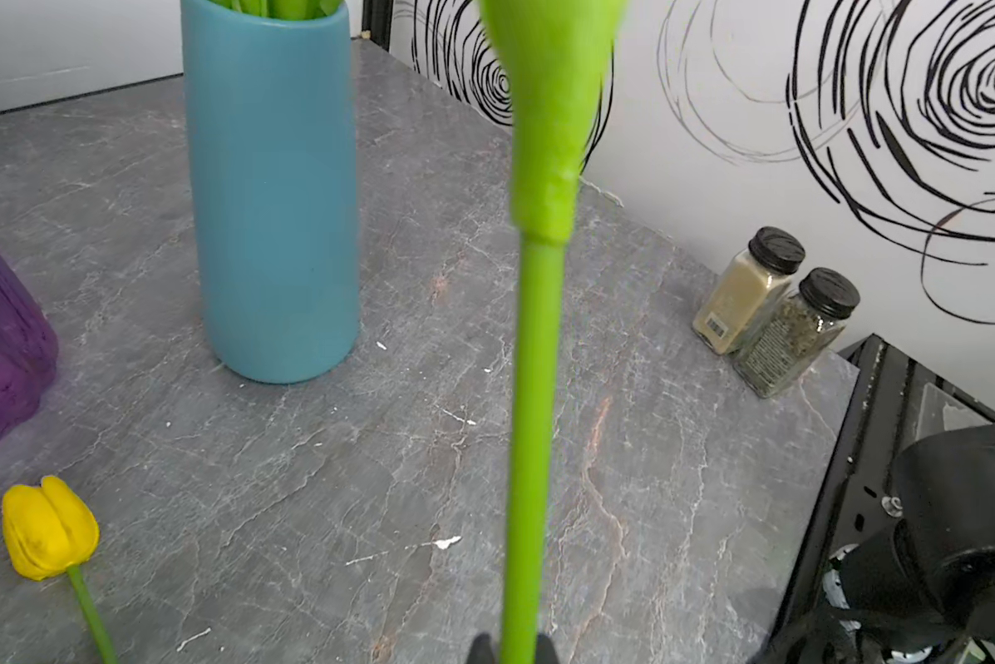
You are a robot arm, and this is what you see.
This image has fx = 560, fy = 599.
Moving the green stem at (x=78, y=583) only sideways to close the gap with the blue vase at (x=272, y=150), does it go left or right? -> right
Reading this image like a line of Arabic text, which would you reach first, the blue vase at (x=272, y=150) or the green stem at (x=78, y=583)? -> the blue vase
